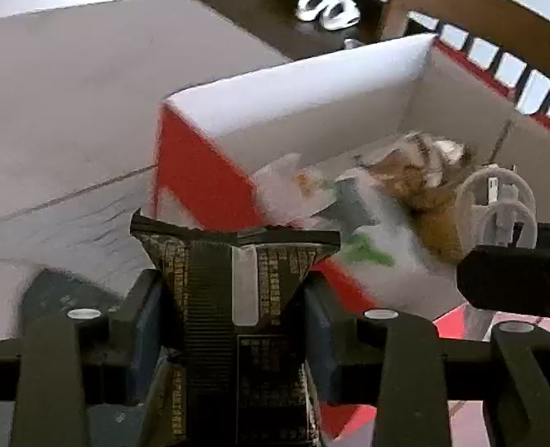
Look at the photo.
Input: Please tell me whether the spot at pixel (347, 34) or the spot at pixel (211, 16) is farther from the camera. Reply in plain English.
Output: Between the spot at pixel (347, 34) and the spot at pixel (211, 16), the greater distance from the camera belongs to the spot at pixel (347, 34).
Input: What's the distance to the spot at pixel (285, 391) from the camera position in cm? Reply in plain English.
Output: The depth of the spot at pixel (285, 391) is 12.0 centimeters.
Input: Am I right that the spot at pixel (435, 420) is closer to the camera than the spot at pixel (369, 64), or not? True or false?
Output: true
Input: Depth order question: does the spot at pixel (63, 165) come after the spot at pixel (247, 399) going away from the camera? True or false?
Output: true
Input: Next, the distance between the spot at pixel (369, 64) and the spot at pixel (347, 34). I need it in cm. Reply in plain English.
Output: In the real scene, the spot at pixel (369, 64) and the spot at pixel (347, 34) are separated by 202.7 centimeters, point to point.
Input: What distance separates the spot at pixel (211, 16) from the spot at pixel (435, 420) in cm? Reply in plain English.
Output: Going straight from the spot at pixel (211, 16) to the spot at pixel (435, 420) covers 68.7 centimeters.
